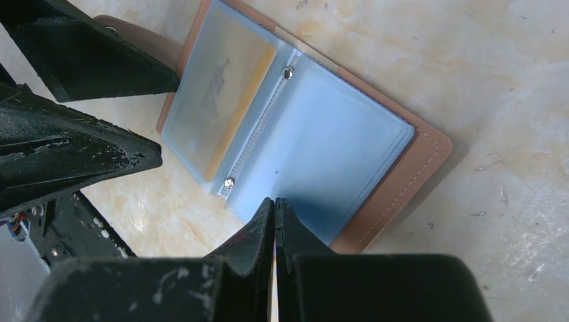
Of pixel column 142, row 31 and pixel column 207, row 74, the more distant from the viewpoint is pixel column 142, row 31.
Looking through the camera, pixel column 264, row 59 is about 5.9 inches away.
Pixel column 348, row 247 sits 5.4 inches from the camera.
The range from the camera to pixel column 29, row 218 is 13.7 inches.
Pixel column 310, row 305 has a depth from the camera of 1.2 inches.
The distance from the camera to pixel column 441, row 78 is 4.5 inches.
